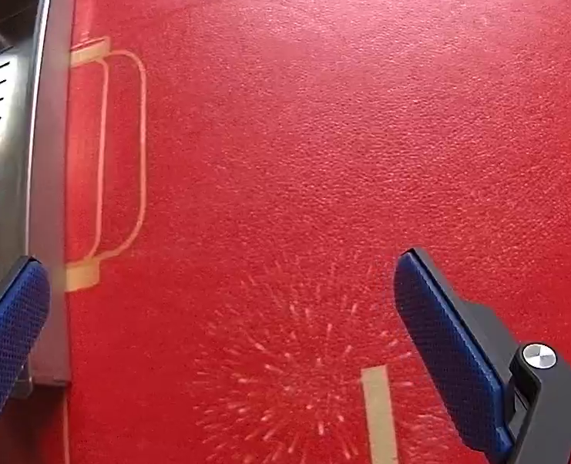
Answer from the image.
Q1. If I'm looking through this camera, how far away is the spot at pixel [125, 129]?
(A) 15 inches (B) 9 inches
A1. (B)

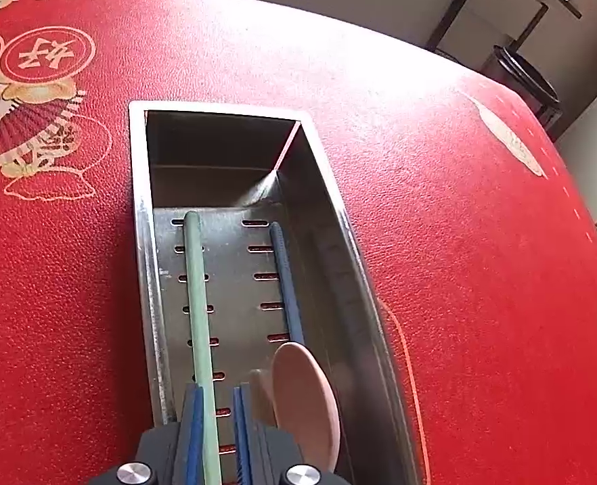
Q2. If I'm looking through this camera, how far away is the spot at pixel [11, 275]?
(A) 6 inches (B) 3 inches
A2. (A)

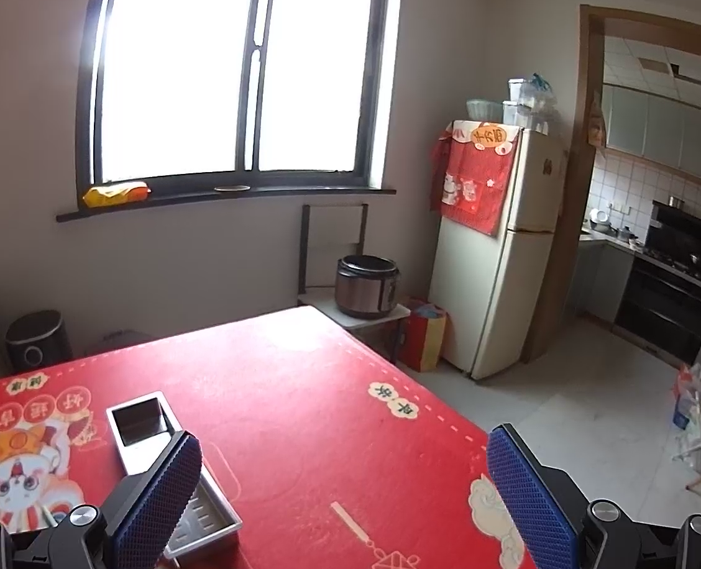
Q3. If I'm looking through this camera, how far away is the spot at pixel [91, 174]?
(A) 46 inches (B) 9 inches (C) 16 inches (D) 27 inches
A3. (A)

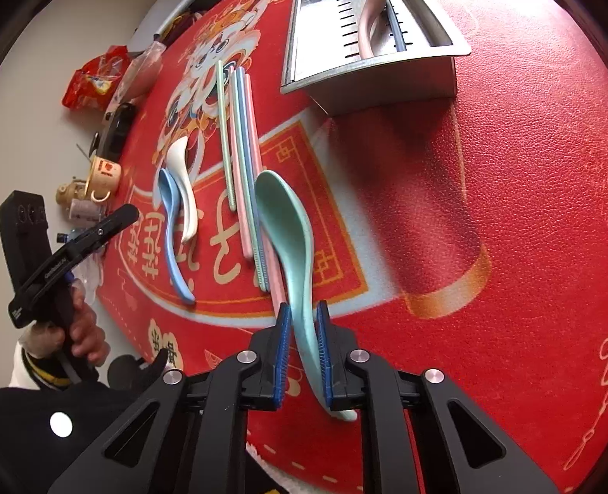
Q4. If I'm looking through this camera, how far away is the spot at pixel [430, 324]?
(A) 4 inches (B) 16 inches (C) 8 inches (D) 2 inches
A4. (A)

